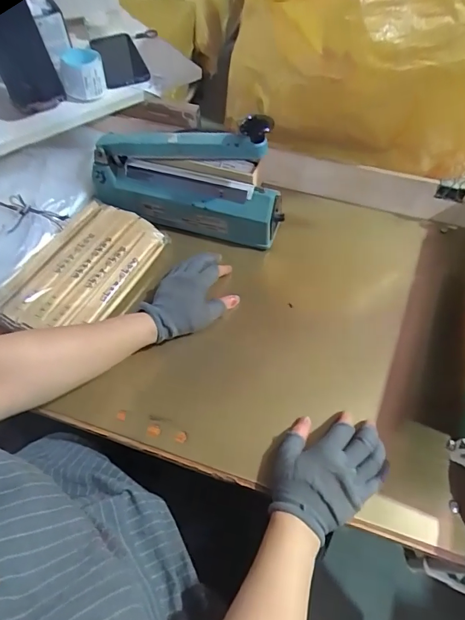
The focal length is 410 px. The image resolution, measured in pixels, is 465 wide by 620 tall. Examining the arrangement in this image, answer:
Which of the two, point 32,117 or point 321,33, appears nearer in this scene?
point 321,33

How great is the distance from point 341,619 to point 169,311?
2.404 ft

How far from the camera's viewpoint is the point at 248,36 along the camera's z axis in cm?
62.0

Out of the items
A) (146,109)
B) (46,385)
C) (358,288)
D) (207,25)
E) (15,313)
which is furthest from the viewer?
(207,25)

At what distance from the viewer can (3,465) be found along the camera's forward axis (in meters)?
0.303

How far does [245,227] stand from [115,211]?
0.683 feet

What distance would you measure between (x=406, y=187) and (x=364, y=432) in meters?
0.406

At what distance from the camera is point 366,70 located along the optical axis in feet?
1.727

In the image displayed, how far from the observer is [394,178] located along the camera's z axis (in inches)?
25.85

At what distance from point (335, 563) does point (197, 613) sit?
559mm

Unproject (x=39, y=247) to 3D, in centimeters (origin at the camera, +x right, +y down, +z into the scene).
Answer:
(-28.2, -9.1, 60.5)

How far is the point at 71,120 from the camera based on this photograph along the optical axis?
67.3cm

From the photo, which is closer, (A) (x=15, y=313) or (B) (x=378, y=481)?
(B) (x=378, y=481)

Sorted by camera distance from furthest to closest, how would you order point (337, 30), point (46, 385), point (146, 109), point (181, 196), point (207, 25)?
1. point (207, 25)
2. point (146, 109)
3. point (181, 196)
4. point (337, 30)
5. point (46, 385)

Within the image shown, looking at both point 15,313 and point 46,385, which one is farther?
point 15,313

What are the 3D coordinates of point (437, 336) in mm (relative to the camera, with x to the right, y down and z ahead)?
(282, 36, 569)

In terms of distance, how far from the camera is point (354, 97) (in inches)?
22.25

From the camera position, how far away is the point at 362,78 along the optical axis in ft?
1.775

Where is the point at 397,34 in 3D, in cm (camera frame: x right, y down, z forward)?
(19.3, -32.3, 48.5)

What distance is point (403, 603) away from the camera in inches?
32.93

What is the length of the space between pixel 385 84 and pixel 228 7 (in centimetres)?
127.2

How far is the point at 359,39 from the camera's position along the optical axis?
48.6cm

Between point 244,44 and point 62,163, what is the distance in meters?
0.356
